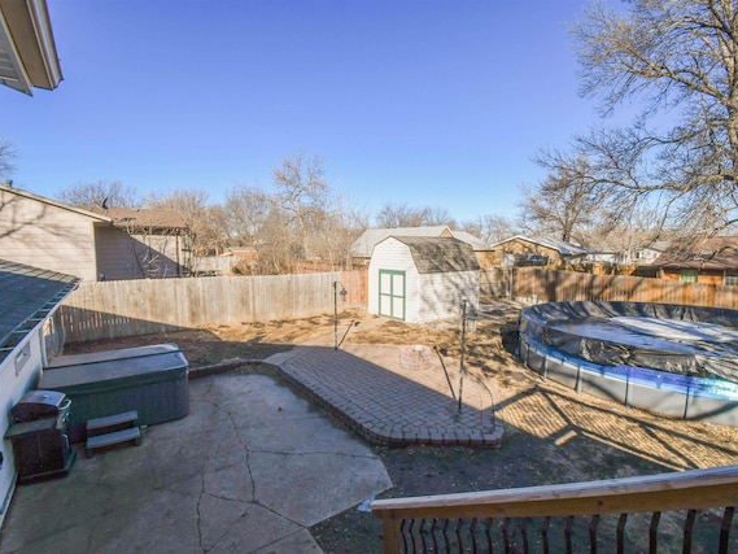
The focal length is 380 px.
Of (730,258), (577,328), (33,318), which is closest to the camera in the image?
(33,318)

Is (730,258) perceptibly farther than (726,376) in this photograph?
Yes

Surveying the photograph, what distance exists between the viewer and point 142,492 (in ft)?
15.4

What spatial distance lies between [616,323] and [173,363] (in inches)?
454

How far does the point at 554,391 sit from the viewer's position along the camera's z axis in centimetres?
783

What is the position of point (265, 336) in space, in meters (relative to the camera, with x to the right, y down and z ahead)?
(-3.24, 1.88, 12.12)

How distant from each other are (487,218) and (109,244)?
55.2m

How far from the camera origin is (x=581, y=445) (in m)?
5.69

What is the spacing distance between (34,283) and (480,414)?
25.6ft

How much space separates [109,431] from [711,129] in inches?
662

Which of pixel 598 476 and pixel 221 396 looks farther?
pixel 221 396

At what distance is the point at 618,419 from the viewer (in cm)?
653

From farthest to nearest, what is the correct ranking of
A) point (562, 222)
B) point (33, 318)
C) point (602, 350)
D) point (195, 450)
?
point (562, 222) > point (602, 350) > point (195, 450) > point (33, 318)

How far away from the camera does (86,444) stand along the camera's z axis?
5.57 metres

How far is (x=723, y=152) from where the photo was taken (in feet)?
36.0

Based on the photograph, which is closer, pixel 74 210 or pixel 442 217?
pixel 74 210

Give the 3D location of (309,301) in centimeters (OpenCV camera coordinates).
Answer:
(-241, 100, 1565)

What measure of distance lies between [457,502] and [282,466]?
3959 millimetres

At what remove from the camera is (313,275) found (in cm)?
1567

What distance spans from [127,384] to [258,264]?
16.5 m

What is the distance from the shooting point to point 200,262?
2355 centimetres

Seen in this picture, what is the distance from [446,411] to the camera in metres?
6.57

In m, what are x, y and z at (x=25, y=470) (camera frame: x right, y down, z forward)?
(-4.20, 2.37, 4.86)
